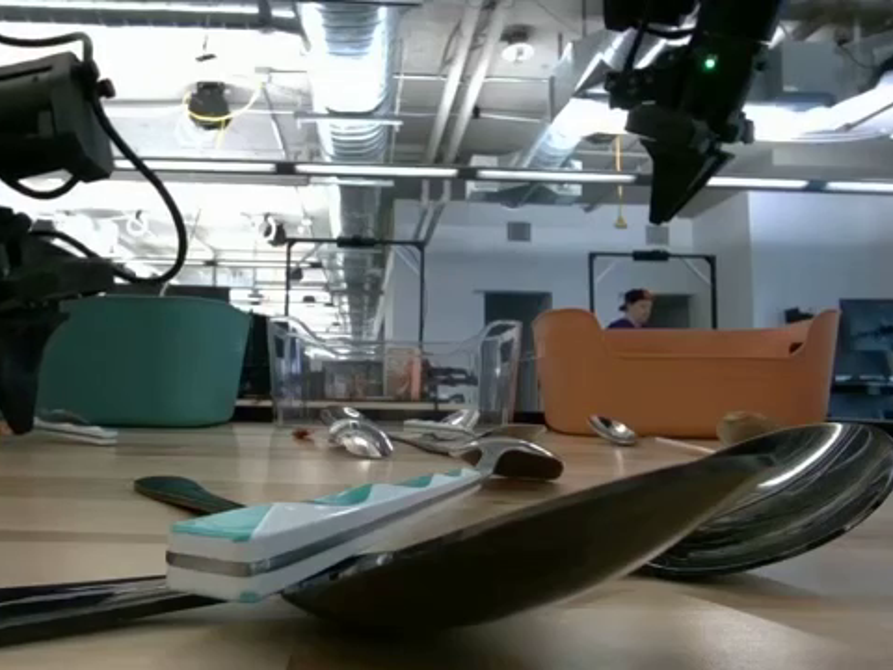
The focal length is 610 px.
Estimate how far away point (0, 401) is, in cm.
37.2
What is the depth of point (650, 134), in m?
0.465
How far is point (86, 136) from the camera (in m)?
0.366
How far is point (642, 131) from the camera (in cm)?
46.8
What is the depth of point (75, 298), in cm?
34.6
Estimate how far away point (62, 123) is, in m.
0.355
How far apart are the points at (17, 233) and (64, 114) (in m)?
0.095
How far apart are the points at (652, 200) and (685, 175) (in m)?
0.037
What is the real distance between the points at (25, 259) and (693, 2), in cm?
54.6
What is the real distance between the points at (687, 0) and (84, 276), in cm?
50.0
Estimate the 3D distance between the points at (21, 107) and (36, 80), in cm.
2.2
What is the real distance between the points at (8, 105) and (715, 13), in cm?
50.7
